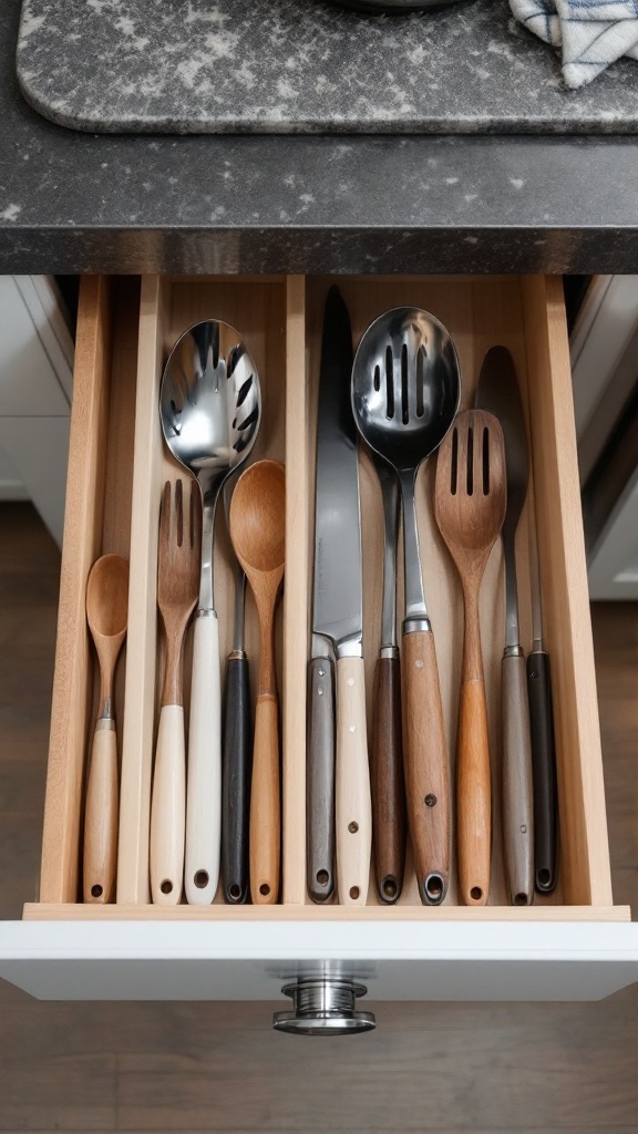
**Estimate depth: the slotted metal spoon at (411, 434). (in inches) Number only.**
35.3

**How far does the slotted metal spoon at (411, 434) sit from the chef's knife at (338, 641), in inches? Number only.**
5.0

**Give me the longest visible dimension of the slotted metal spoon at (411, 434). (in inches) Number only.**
12.8

